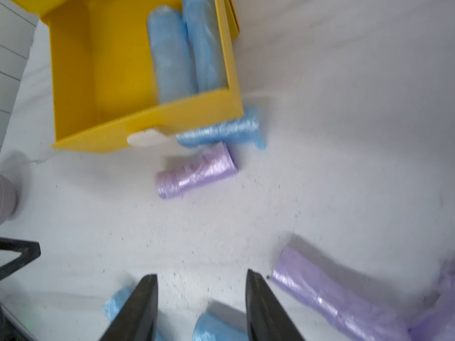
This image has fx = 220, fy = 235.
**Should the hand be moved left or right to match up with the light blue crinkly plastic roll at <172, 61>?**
Left, judging by the image.

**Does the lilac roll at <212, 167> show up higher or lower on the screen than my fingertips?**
In the image, the lilac roll at <212, 167> appears higher than the fingertips.

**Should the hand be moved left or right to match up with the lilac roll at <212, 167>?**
Right, judging by the image.

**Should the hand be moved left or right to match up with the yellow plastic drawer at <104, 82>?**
Left, judging by the image.

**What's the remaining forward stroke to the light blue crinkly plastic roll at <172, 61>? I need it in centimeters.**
Close to 16.9 centimeters.

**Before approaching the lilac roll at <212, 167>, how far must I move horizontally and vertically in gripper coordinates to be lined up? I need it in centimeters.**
In the gripper's frame, pointing the fingers straight at the lilac roll at <212, 167> calls for a shift of 1.0 centimeters right and 3.7 centimeters down.

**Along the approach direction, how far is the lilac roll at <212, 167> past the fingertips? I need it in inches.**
6.7 inches or so.

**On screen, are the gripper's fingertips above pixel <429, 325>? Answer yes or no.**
Yes.

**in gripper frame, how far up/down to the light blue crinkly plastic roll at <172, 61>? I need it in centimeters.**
Go 7.1 centimeters up.

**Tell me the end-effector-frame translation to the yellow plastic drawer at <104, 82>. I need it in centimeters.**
Go 12.5 centimeters left, 4.5 centimeters up and 22.7 centimeters forward.

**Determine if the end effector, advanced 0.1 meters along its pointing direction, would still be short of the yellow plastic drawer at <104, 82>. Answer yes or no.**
yes

